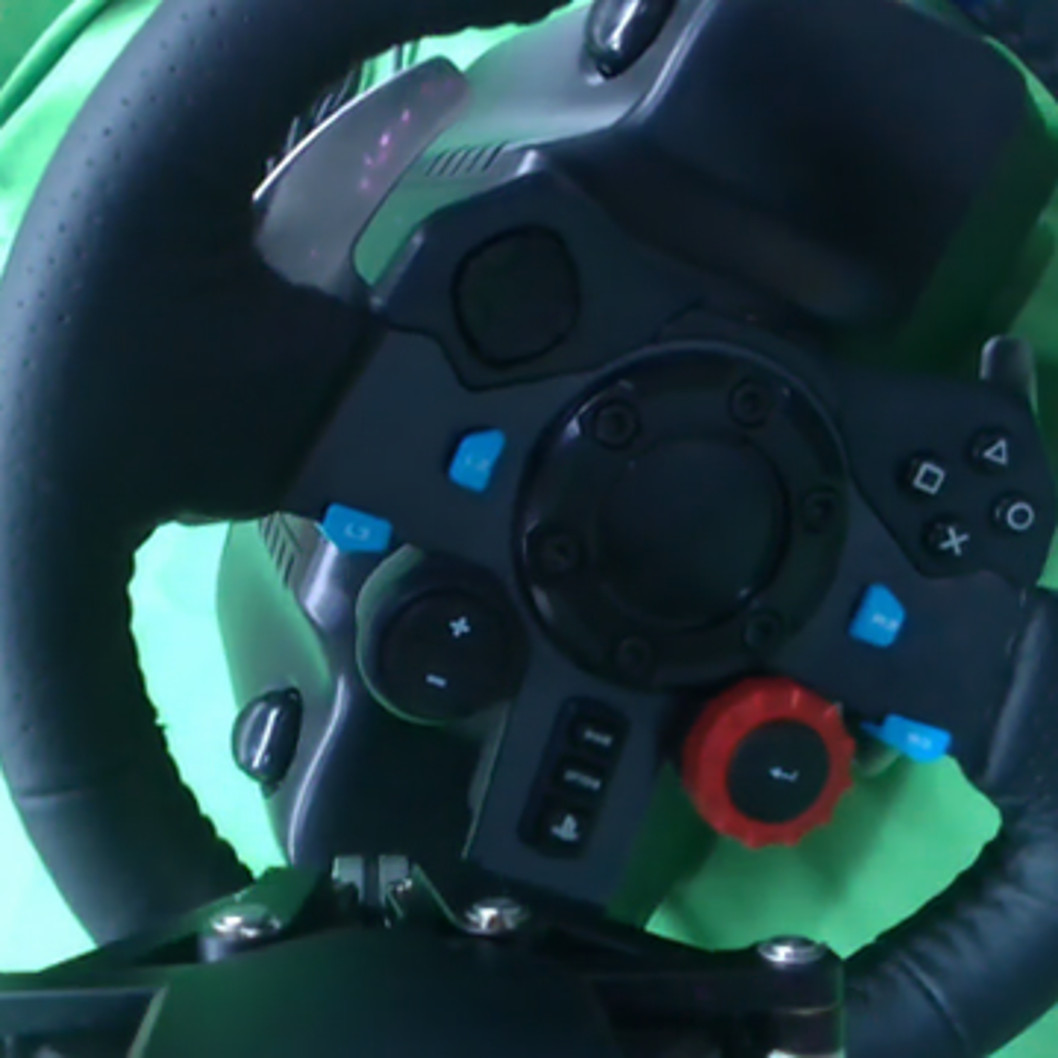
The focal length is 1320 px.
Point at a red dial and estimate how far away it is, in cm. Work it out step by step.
Position in the image: (768, 753)
Edges: (726, 832), (807, 693)
Size in pixels = √((807 − 726)² + (832 − 693)²) = 161 px
True size ≈ 3.3 cm
Distance = focal length × true size ÷ size in pixels = 1320 × 3.3 ÷ 161 = 27.1 cm
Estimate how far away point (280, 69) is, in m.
0.220
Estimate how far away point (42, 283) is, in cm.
21.8
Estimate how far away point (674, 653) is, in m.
0.273
